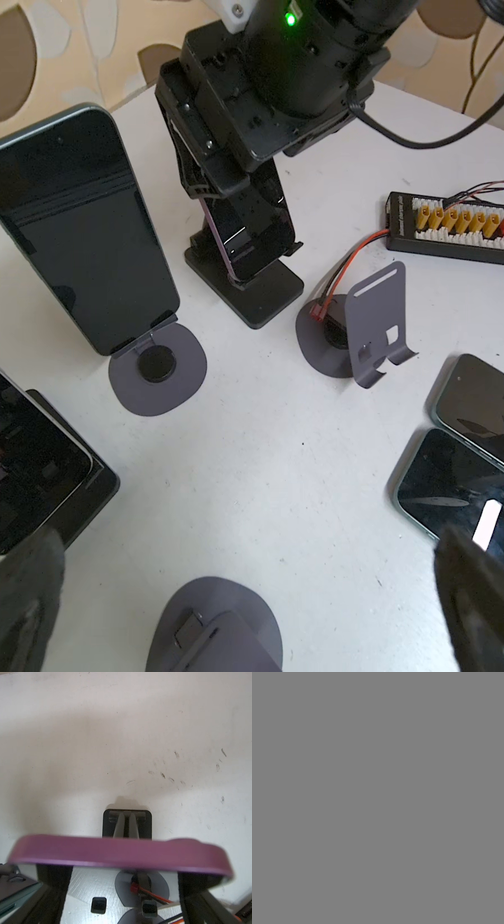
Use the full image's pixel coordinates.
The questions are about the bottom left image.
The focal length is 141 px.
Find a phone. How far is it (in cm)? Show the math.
Pixel: (118, 853)
Endpoints: (14, 845), (229, 860)
Size in the image = sqrt((229 - 14)**2 + (860 - 845)**2) = 216 px
Physical size ~ 6.2 cm
Depth = focal length * physical size / size in the image = 141 * 6.2 / 216 = 4.0 cm
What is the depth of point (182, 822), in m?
0.205
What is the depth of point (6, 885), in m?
0.126
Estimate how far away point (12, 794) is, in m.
0.221
